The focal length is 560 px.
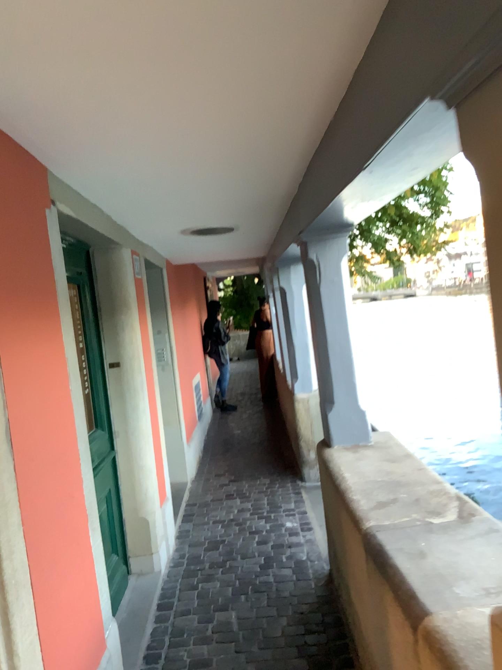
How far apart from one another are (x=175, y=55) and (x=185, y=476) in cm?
409

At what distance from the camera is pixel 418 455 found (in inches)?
101

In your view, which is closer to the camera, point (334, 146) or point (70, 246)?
point (334, 146)

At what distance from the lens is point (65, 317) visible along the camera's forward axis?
2002mm

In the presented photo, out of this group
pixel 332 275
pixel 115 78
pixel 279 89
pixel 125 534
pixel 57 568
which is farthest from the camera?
pixel 125 534

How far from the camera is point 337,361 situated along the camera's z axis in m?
2.90

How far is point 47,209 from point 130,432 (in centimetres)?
176

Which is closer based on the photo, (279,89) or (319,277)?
(279,89)

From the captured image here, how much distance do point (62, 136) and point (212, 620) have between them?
229 cm

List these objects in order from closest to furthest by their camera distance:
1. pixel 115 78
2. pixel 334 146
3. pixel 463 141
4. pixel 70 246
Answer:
pixel 463 141, pixel 115 78, pixel 334 146, pixel 70 246

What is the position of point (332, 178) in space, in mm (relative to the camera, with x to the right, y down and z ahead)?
(280, -509, 1898)

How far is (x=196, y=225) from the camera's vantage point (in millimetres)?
3455

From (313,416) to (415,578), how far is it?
316 cm

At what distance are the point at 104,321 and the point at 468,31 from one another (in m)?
2.68

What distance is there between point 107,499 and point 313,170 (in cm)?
186

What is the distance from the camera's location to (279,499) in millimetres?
4328

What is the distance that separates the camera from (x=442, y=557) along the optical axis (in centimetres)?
156

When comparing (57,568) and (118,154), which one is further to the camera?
(118,154)

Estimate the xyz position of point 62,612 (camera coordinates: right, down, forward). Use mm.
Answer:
(-563, 856, 1679)

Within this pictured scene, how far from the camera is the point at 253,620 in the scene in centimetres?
268

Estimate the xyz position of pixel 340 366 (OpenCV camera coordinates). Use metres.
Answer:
(0.47, 0.20, 2.90)

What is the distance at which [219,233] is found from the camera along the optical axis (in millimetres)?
3818

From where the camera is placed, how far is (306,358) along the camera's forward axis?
458 centimetres
